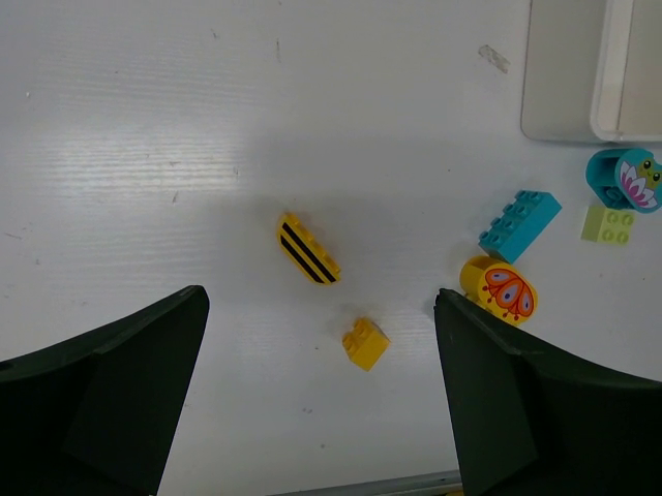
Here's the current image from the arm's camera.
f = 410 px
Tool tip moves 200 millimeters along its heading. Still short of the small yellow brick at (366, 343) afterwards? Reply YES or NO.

NO

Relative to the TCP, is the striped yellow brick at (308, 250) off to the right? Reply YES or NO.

NO

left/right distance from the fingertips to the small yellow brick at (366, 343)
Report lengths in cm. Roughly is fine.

3 centimeters right

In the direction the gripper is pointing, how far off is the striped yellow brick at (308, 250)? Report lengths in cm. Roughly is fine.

11 centimeters

